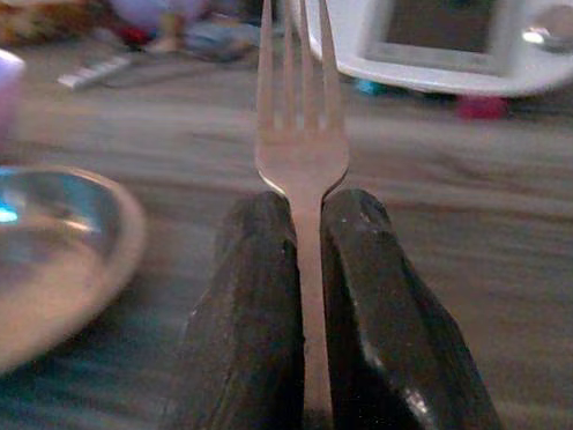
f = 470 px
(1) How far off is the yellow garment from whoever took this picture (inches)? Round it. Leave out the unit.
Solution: yellow garment not found
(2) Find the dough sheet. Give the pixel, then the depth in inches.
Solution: no dough sheet in this image
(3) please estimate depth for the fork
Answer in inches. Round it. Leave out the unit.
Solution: 5
